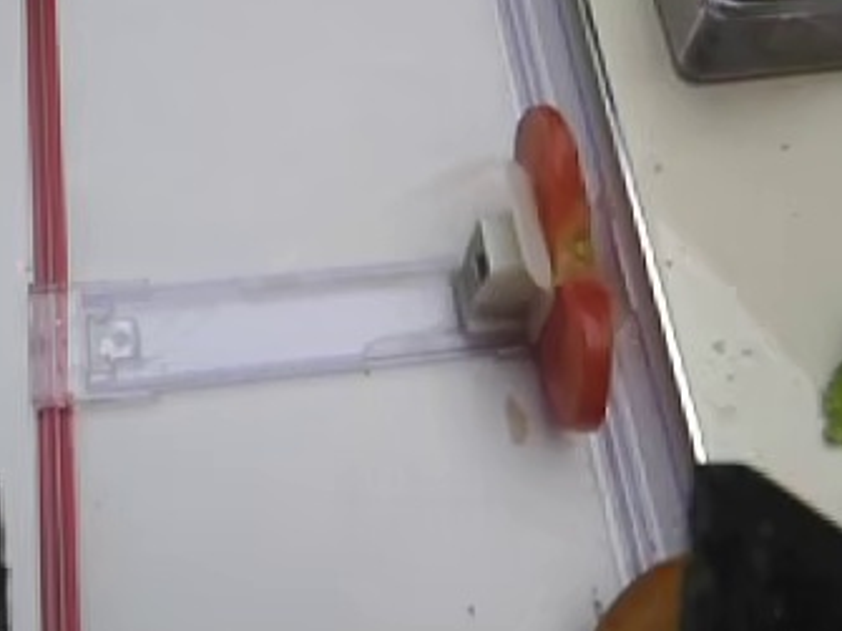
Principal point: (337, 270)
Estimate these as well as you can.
If the gripper had to move its fingertip point to the tomato slice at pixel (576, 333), what x, y, z displacement in cm along the camera axes (x right, y down, z forward) would that be?
=> (6.3, -1.1, 20.7)
Using the camera's axis convention (x right, y down, z forward), give the vector in cm that goes from the gripper's fingertips to the red strip.
=> (-8.3, 2.8, 24.3)
